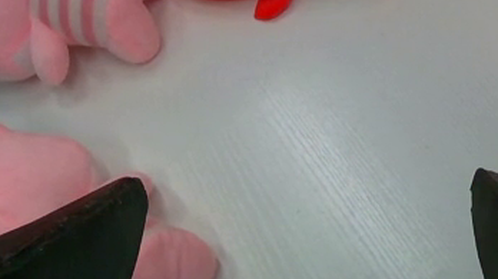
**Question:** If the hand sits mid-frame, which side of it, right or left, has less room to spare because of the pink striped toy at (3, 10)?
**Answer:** Left.

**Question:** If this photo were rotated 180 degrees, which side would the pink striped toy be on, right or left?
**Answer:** Right.

